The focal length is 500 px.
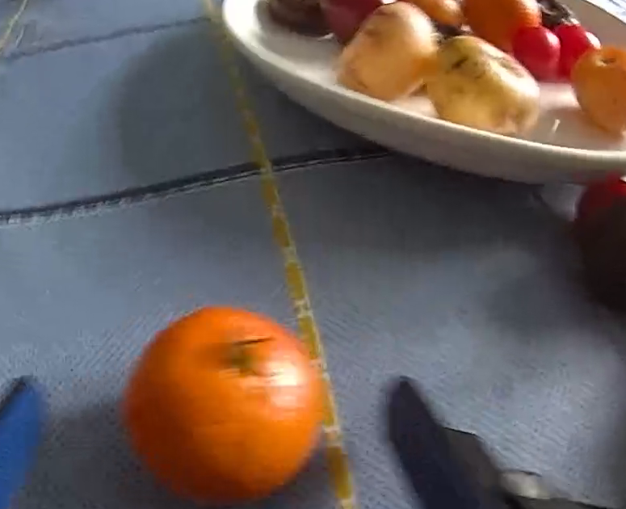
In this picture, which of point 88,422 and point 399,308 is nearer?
point 88,422

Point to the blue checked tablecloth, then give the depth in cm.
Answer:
(74, 175), 18.8 cm

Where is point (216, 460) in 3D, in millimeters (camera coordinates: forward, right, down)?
(91, -18, 41)

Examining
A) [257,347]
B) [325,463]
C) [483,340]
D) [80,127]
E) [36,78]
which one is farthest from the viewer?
[36,78]

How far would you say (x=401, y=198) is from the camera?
185mm

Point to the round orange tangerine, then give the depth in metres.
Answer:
(224, 403), 0.093 metres

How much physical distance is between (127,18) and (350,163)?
21.6 centimetres

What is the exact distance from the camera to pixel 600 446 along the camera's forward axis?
124 millimetres

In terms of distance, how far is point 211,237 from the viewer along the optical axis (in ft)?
0.55

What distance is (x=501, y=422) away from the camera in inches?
5.10

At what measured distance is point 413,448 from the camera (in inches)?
3.67

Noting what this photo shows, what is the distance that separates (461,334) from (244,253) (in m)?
0.07

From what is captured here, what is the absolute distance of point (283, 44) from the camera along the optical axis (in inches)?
9.58

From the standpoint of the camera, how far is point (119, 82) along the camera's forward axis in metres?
0.24

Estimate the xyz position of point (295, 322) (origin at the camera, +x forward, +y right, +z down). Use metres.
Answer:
(0.148, -0.005, 0.020)

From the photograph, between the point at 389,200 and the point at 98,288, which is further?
the point at 389,200

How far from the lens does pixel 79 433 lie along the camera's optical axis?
119 millimetres

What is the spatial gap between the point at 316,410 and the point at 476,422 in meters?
0.05

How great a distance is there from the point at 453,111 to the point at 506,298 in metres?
0.07
